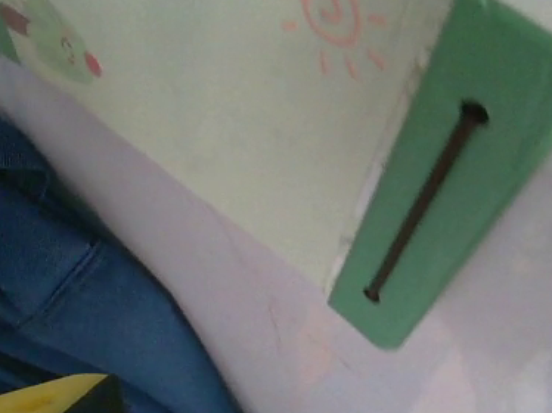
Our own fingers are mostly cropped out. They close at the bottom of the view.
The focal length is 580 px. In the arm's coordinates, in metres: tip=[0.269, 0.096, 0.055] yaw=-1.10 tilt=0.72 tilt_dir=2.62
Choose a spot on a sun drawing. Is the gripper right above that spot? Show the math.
Sun drawing: pixel (331, 8)
Spot straight below the gripper: (473, 241)
Offset right in the picture ≈ -0.033 m
Offset up in the picture ≈ 0.040 m
Picture right, in the arm's axes = (cos(yaw), sin(yaw)) = (cos(-1.10), sin(-1.10)) = (0.454, -0.891)
Picture up, in the arm's axes = (-sin(yaw), cos(yaw)) = (0.891, 0.454)
Move = offset right · picture right + offset up · picture up = -0.033 · (0.454, -0.891) + 0.040 · (0.891, 0.454) = (0.021, 0.048) m
Target = tip + move = (0.269, 0.096) + (0.021, 0.048) = (0.290, 0.144) m
Distance to move = √(0.021² + 0.048²) = 0.052 m
Lined up (within 0.02 m)? 0.052 ≥ 0.02, so no
